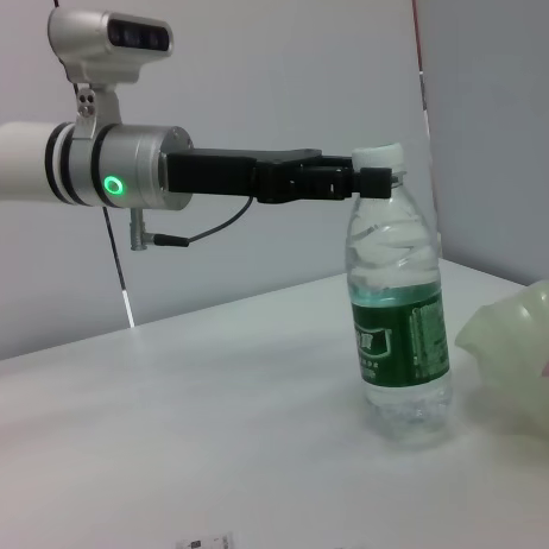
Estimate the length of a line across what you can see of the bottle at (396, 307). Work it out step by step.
Real size ≈ 18.8 cm
Opposite edges: (379, 148), (411, 440)
Size in pixels = √((411 - 379)² + (440 - 148)²) = 294 px
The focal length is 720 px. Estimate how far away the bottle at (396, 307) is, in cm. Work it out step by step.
Depth = focal length × real size / size in pixels = 720 × 18.8 / 294 = 46.0 cm
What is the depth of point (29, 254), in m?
0.788
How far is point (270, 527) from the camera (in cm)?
40.9
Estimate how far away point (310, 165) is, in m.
0.444
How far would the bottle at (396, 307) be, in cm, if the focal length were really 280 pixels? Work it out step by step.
Depth = focal length × real size / size in pixels = 280 × 18.8 / 294 = 17.9 cm
